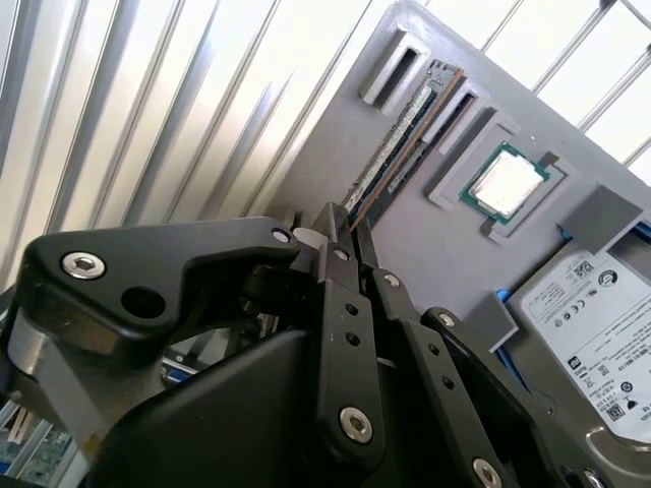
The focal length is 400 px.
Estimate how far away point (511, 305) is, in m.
0.265
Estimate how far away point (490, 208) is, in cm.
23.2
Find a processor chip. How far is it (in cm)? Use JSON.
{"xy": [507, 180], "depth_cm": 22.3}
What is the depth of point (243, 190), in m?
0.242
